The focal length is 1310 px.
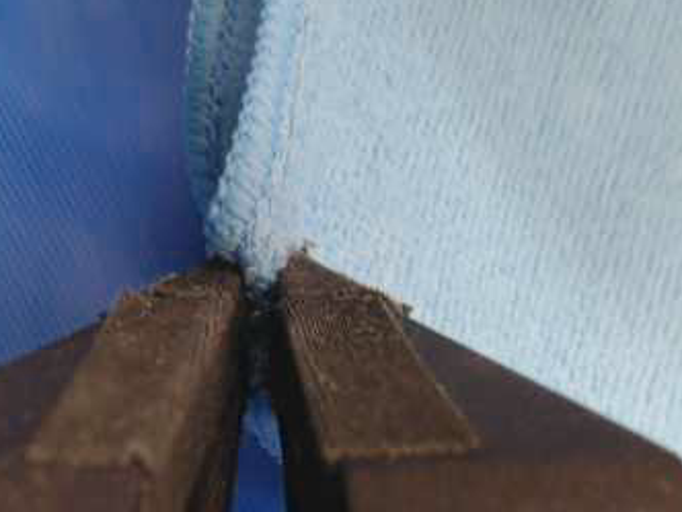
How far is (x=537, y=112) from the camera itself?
7.95 inches

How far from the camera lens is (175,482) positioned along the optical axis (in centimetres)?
9.7

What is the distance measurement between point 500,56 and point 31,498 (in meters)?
0.132

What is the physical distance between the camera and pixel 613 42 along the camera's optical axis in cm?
20.5

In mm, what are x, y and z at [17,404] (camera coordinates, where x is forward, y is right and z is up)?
(102, -25, -12)

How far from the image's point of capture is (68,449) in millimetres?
95

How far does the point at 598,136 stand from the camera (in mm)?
203

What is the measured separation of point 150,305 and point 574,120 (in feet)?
0.296

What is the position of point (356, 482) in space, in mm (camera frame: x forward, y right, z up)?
(91, 1, -16)

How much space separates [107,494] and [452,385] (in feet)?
0.114

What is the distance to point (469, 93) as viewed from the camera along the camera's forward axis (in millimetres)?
200

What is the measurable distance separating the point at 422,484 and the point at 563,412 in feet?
0.063

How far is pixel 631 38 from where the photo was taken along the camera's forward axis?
0.206m

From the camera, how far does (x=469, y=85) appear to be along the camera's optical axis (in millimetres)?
200

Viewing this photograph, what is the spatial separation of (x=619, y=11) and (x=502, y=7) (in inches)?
0.73

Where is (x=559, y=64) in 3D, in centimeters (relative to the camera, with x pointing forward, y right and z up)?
(20.3, 3.3, 2.9)

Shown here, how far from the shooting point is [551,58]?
203 mm
